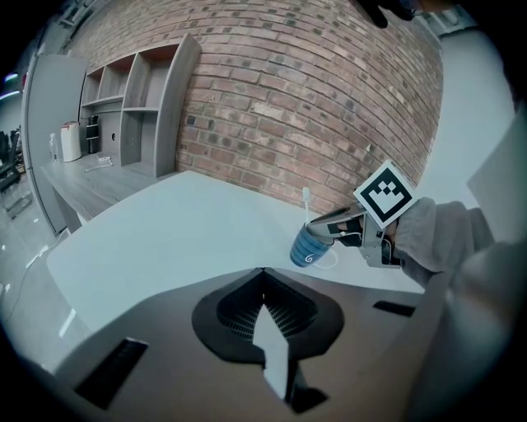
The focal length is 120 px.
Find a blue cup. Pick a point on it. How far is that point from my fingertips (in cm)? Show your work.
Where the fingertips would meet: pixel (271, 267), depth ≈ 11.0 cm
Blue cup: pixel (308, 250), depth ≈ 23.1 cm
Forward = object depth − fingertip depth = 23.1 − 11.0 = 12.1 cm
Right of the fingertips ≈ 8.1 cm
Down from the fingertips ≈ 2.6 cm
Straight-line distance = √(forward² + right² + down²) = √(12.1² + 8.1² + 2.6²) = 14.8 cm
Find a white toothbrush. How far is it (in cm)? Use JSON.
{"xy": [306, 194], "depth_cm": 24.3}
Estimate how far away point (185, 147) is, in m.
0.481
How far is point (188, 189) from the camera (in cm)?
39.8
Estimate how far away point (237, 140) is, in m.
0.464
